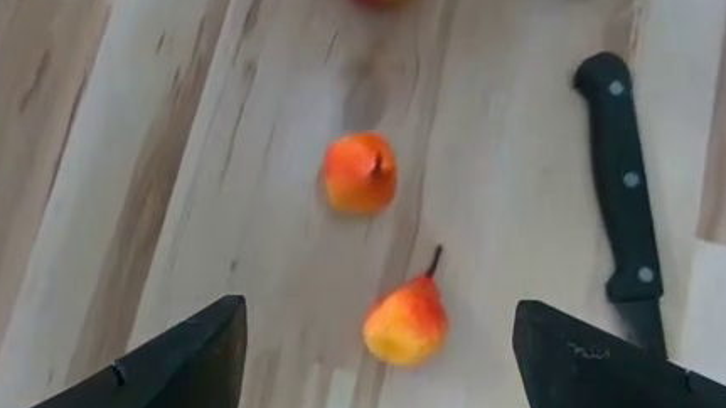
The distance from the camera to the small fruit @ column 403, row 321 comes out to 19 cm.
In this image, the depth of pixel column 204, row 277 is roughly 21 cm.
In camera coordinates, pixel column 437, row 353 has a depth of 22 cm.
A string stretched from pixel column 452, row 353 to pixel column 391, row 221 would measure 6 cm.
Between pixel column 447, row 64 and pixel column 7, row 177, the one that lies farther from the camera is pixel column 447, row 64.
